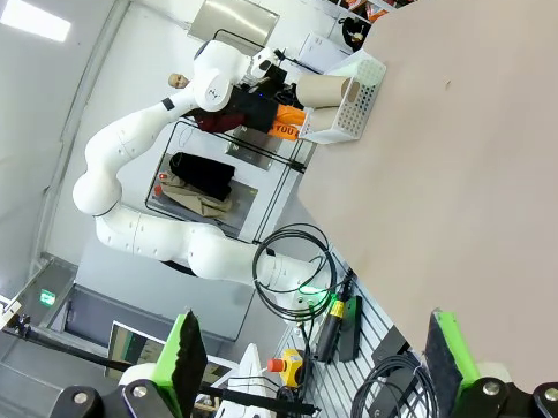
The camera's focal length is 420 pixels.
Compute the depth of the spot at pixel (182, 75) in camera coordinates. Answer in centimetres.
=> 403.0 centimetres
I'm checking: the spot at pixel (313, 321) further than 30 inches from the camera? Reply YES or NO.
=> YES
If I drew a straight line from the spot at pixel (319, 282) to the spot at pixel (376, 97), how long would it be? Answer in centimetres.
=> 49.7 centimetres
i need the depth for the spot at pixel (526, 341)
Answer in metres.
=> 0.329 metres
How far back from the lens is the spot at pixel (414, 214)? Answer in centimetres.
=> 59.9 centimetres
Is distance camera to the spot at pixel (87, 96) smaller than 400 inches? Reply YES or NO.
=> YES
